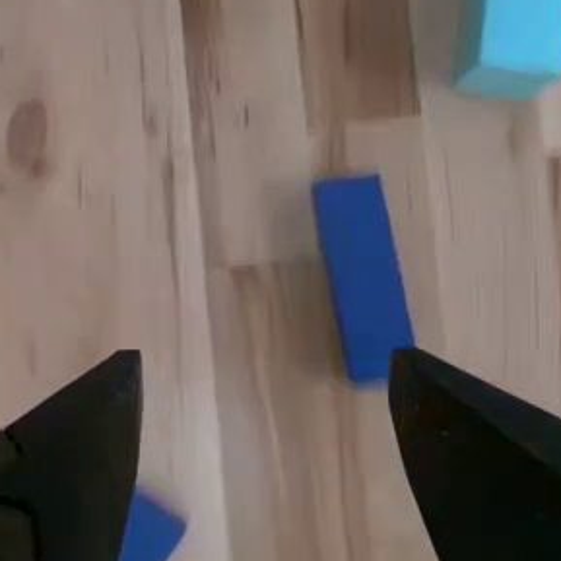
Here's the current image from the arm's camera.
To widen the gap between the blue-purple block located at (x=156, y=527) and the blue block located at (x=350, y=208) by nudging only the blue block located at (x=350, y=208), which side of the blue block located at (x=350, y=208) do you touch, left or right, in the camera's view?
left
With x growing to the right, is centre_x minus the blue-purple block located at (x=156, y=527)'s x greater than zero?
yes
